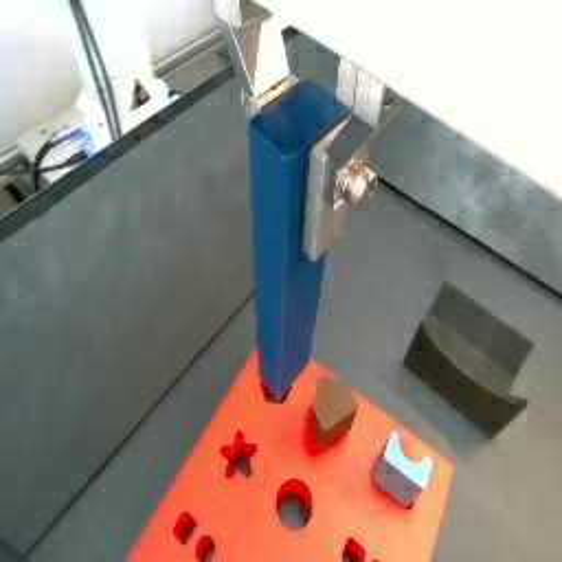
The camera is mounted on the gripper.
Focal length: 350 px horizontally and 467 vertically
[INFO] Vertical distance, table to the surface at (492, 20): 38 cm
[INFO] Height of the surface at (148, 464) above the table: 0 cm
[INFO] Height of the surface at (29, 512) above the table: 2 cm
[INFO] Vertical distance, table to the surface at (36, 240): 15 cm
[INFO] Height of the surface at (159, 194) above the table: 13 cm
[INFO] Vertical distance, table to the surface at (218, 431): 5 cm
